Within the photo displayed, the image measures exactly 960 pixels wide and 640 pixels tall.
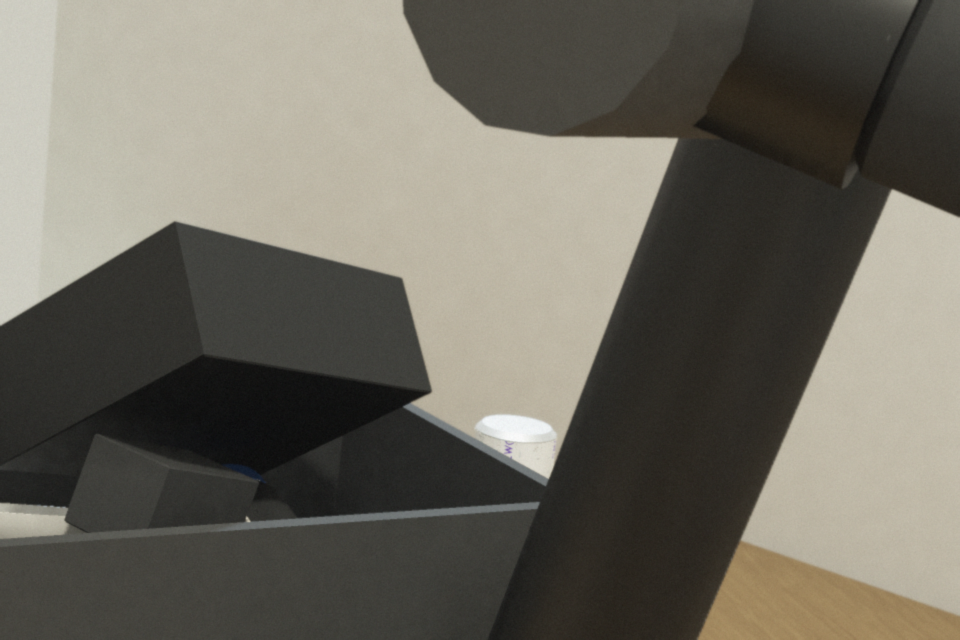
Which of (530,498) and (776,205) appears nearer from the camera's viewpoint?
(776,205)

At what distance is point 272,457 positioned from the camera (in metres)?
0.94

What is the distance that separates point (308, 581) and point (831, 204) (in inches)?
13.04

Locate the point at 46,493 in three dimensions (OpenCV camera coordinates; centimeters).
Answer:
(-24.1, 9.7, 96.3)

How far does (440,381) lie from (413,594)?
165.48 inches

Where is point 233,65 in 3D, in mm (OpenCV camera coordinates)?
(-782, -807, 5490)

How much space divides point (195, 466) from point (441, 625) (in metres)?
0.14

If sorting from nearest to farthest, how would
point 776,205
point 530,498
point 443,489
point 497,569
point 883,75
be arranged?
point 883,75, point 776,205, point 497,569, point 530,498, point 443,489

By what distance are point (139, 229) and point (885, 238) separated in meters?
2.78

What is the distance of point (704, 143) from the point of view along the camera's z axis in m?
0.55

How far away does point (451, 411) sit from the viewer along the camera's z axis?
4981 millimetres

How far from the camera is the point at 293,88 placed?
5317mm

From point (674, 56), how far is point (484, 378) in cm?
449.0

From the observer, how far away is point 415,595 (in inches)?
31.48

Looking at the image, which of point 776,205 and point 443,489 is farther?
point 443,489

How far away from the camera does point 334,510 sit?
1.06 metres

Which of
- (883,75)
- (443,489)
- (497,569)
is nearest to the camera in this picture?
(883,75)

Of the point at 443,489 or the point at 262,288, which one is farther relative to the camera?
the point at 443,489

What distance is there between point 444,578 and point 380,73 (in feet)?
14.29

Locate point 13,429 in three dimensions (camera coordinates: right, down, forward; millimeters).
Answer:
(-225, 53, 834)

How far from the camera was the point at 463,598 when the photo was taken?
814 millimetres

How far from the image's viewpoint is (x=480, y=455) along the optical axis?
917 millimetres

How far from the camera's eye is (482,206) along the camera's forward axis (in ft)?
15.91
